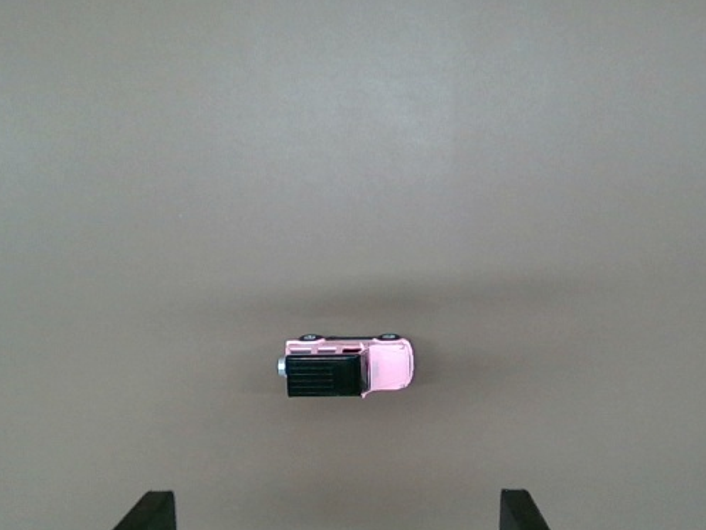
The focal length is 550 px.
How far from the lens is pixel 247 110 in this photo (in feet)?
1.766

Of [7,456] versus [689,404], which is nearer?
[689,404]

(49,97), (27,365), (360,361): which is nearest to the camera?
(360,361)

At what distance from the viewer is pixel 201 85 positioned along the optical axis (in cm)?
53.8

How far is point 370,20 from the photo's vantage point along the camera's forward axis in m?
0.519

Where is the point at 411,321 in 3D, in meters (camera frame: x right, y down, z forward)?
(0.059, 0.058, 0.555)

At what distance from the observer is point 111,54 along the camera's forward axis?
54.1cm

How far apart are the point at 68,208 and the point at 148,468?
288 mm

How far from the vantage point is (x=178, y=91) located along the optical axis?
54.1 centimetres

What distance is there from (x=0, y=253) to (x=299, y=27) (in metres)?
0.379

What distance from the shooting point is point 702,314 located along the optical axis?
0.531 metres

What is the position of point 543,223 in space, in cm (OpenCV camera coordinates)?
(18.5, -4.0, 53.1)

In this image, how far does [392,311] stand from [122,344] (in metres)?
0.285

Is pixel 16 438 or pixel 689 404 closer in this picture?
pixel 689 404

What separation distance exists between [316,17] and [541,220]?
11.28 inches

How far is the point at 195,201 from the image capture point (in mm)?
555

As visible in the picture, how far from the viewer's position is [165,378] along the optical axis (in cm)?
58.2

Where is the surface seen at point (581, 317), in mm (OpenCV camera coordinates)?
(229, 53, 541)

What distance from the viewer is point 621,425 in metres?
0.553

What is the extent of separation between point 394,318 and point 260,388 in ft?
0.521

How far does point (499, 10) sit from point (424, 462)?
0.452 meters

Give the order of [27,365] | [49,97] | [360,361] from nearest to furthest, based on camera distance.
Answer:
[360,361] → [49,97] → [27,365]

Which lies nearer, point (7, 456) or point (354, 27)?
point (354, 27)
